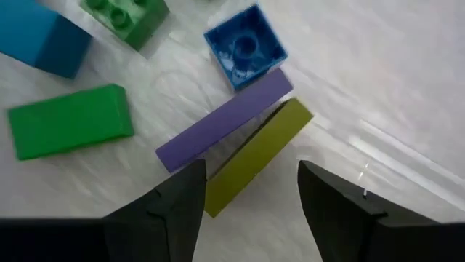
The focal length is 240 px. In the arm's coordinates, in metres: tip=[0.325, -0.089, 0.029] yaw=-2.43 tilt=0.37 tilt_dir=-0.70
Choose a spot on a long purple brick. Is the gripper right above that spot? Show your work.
Long purple brick: at (224, 121)
Going straight down, the gripper lands at: (254, 167)
Error right in the image ~ -0.015 m
Error up in the image ~ 0.024 m
Image right, in the arm's axes = (cos(yaw), sin(yaw)) = (cos(-2.43), sin(-2.43)) = (-0.757, -0.653)
Image up, in the arm's axes = (-sin(yaw), cos(yaw)) = (0.653, -0.757)
Move = error right * image right + error up * image up = -0.015 * (-0.757, -0.653) + 0.024 * (0.653, -0.757) = (0.027, -0.008) m
New position = tip + move = (0.325, -0.089) + (0.027, -0.008) = (0.352, -0.097) m
Distance to move = sqrt(0.027**2 + (-0.008)**2) = 0.028 m
Lined up (within 0.02 m)? 0.028 >= 0.02, so no
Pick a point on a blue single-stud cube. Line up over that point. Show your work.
Blue single-stud cube: at (245, 46)
Going straight down, the gripper lands at: (254, 167)
Error right in the image ~ -0.004 m
Error up in the image ~ 0.064 m
Image right, in the arm's axes = (cos(yaw), sin(yaw)) = (cos(-2.43), sin(-2.43)) = (-0.757, -0.653)
Image up, in the arm's axes = (-sin(yaw), cos(yaw)) = (0.653, -0.757)
Move = error right * image right + error up * image up = -0.004 * (-0.757, -0.653) + 0.064 * (0.653, -0.757) = (0.045, -0.046) m
New position = tip + move = (0.325, -0.089) + (0.045, -0.046) = (0.370, -0.135) m
Distance to move = sqrt(0.045**2 + (-0.046)**2) = 0.064 m
Lined up already (within 0.02 m)? 0.064 >= 0.02, so no
